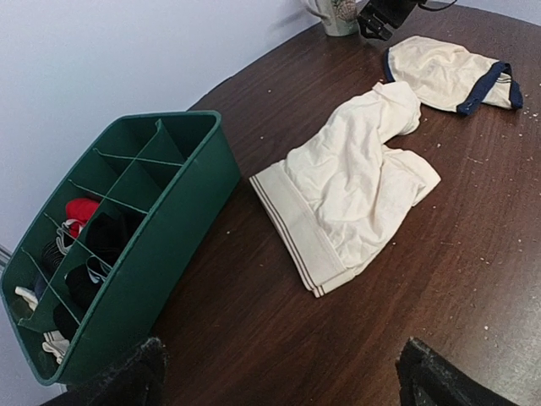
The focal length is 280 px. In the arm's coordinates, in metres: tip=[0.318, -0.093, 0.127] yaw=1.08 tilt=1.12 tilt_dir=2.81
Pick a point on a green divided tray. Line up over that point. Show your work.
Green divided tray: pixel (166, 168)
Spot straight below the gripper: (330, 380)
Gap right in the picture ~ -0.147 m
Gap up in the picture ~ 0.199 m
Picture right, in the arm's axes = (cos(yaw), sin(yaw)) = (cos(1.08), sin(1.08)) = (0.471, 0.882)
Picture up, in the arm's axes = (-sin(yaw), cos(yaw)) = (-0.882, 0.471)
Move = gap right * picture right + gap up * picture up = -0.147 * (0.471, 0.882) + 0.199 * (-0.882, 0.471) = (-0.245, -0.036) m
Target = tip + move = (0.318, -0.093) + (-0.245, -0.036) = (0.073, -0.129) m
Distance to move = sqrt((-0.245)**2 + (-0.036)**2) = 0.248 m
Already lined up (within 0.02 m)? 0.248 >= 0.02, so no
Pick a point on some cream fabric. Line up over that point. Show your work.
Cream fabric: pixel (341, 194)
Spot straight below the gripper: (330, 380)
Gap right in the picture ~ 0.025 m
Gap up in the picture ~ 0.151 m
Picture right, in the arm's axes = (cos(yaw), sin(yaw)) = (cos(1.08), sin(1.08)) = (0.471, 0.882)
Picture up, in the arm's axes = (-sin(yaw), cos(yaw)) = (-0.882, 0.471)
Move = gap right * picture right + gap up * picture up = 0.025 * (0.471, 0.882) + 0.151 * (-0.882, 0.471) = (-0.121, 0.093) m
Target = tip + move = (0.318, -0.093) + (-0.121, 0.093) = (0.197, 0.000) m
Distance to move = sqrt((-0.121)**2 + 0.093**2) = 0.153 m
Already lined up (within 0.02 m)? 0.153 >= 0.02, so no
